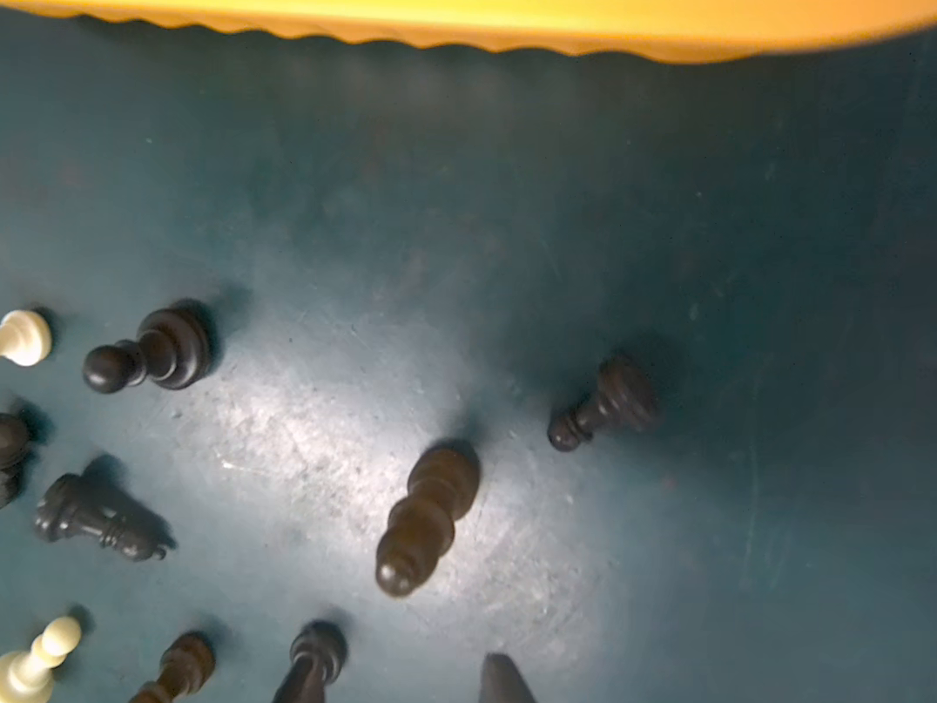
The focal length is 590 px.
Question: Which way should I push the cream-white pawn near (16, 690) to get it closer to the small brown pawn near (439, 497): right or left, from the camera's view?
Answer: right

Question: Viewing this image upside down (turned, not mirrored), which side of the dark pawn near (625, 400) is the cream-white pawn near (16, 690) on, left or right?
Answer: right

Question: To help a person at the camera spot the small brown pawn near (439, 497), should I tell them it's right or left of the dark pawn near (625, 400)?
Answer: left

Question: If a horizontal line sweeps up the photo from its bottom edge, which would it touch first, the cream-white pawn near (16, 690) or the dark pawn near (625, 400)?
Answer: the cream-white pawn

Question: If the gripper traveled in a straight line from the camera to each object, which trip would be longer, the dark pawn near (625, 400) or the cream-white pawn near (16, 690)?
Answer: the cream-white pawn

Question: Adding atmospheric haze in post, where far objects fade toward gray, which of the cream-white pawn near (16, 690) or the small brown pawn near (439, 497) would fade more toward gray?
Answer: the cream-white pawn

